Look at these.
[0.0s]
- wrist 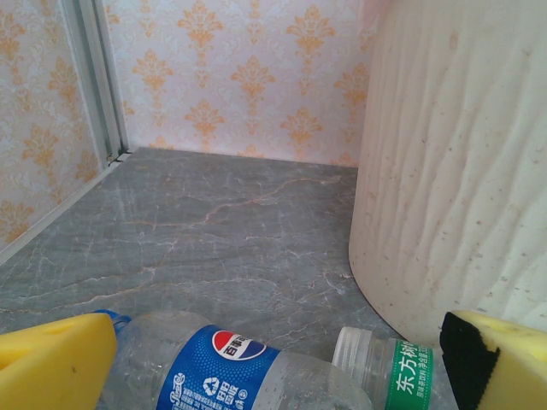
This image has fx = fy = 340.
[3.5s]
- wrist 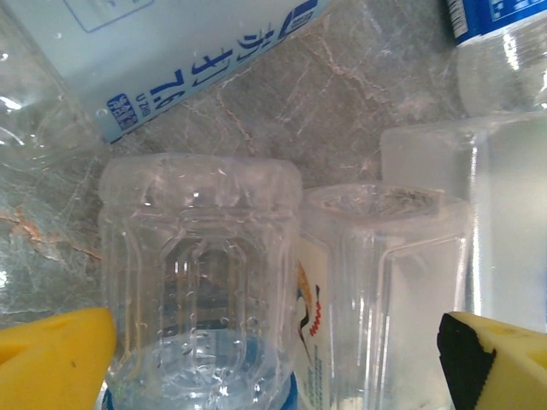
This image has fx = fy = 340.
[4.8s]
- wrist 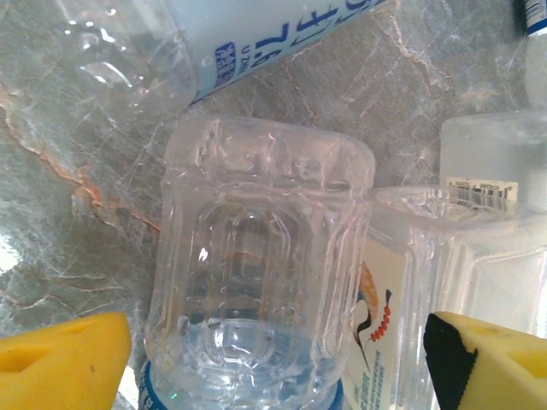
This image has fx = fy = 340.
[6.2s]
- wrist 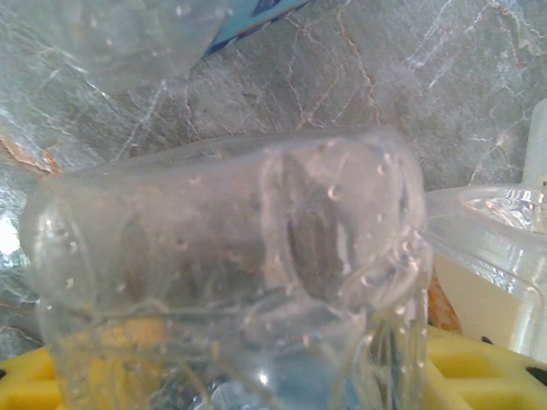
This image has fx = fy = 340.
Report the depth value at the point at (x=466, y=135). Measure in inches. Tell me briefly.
Looks like 4.8 inches.
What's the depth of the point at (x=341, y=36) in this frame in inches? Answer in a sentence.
Its depth is about 3.8 inches.
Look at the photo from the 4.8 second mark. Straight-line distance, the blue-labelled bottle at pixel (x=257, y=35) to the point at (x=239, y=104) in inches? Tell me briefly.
Approximately 2.1 inches.
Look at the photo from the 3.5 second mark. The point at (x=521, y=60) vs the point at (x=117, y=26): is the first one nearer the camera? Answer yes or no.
No.
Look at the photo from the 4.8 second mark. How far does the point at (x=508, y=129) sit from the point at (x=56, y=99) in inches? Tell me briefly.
Just about 8.5 inches.
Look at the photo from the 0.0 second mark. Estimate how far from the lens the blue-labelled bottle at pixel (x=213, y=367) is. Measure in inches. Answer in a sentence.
That's 5.8 inches.
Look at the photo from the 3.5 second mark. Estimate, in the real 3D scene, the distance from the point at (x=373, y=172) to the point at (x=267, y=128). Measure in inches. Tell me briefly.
Roughly 2.5 inches.
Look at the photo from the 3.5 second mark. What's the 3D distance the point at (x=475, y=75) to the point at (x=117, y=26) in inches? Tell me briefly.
Estimated: 7.9 inches.
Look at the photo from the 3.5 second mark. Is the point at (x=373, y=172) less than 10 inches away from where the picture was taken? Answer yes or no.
Yes.
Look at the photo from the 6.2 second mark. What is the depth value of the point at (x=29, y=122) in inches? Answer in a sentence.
It's about 2.9 inches away.
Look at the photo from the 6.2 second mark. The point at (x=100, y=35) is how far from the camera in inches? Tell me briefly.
Around 3.0 inches.
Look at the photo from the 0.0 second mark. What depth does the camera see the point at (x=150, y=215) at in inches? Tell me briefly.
13.5 inches.
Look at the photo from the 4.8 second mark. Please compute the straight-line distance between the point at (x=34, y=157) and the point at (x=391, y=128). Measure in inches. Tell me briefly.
About 5.6 inches apart.
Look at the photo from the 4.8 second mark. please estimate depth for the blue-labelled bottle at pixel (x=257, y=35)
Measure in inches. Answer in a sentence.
The blue-labelled bottle at pixel (x=257, y=35) sits about 2.9 inches away.
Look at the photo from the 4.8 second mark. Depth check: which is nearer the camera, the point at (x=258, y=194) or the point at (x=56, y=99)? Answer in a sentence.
That would be the point at (x=56, y=99).
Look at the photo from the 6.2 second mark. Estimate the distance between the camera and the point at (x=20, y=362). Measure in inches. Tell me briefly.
2.5 inches.
